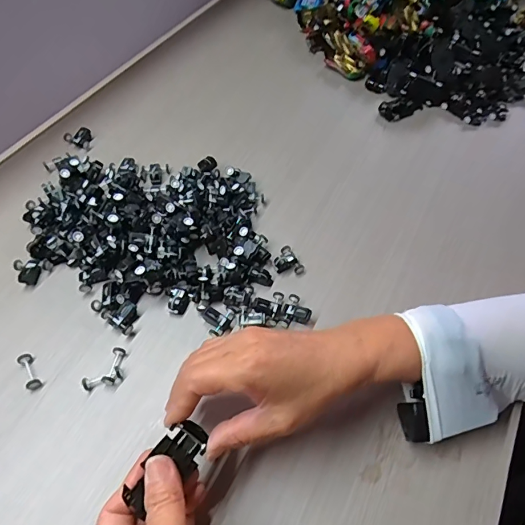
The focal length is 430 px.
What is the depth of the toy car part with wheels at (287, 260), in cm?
43.1
